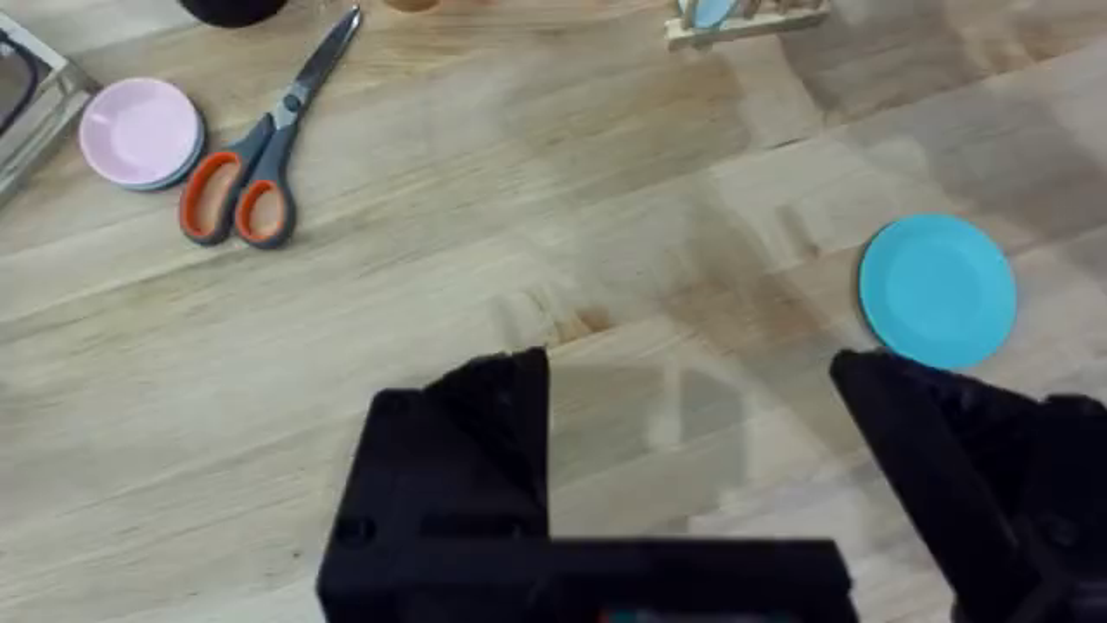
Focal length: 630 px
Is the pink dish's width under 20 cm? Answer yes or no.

yes

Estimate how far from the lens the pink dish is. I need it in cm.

44.6 cm

